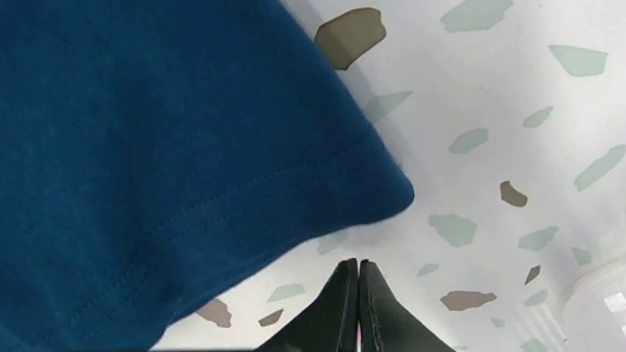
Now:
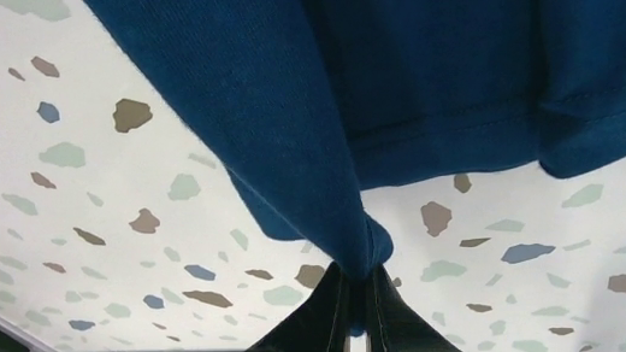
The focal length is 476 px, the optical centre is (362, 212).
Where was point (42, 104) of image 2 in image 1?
out of view
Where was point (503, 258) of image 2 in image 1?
hidden
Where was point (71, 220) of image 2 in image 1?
out of view
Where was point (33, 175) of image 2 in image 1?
out of view
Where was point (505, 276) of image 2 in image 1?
hidden
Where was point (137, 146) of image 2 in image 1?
out of view
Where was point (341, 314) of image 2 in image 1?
on the gripper
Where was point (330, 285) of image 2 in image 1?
on the gripper
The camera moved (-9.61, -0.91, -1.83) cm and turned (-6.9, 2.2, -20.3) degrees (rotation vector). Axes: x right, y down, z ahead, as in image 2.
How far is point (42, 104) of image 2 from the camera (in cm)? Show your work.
In image 1: out of view, so can't triangulate
Estimated depth ≈ 16.5 cm
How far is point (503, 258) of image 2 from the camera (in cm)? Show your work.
In image 1: hidden, so can't triangulate
Estimated depth ≈ 20.6 cm
